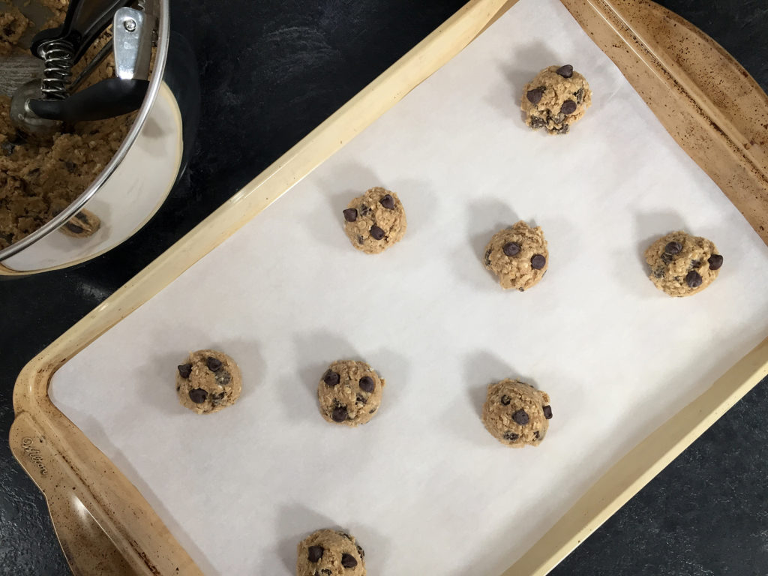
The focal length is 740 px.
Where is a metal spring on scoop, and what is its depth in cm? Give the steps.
Position in the image: (57, 68)
Edges: (55, 99), (58, 40)
Size in the image = √((58 − 55)² + (99 − 40)²) = 59 px
Physical size ≈ 3.2 cm
Depth = focal length × physical size / size in the image = 740 × 3.2 / 59 = 40.1 cm
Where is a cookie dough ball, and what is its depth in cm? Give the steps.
Position in the image: (682, 263)
Edges: (645, 260), (722, 264)
Size in the image = √((722 − 645)² + (264 − 260)²) = 77 px
Physical size ≈ 4.7 cm
Depth = focal length × physical size / size in the image = 740 × 4.7 / 77 = 45.2 cm
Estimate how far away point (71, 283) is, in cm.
46.8
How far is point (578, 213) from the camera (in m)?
0.466
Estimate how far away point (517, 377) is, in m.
0.463
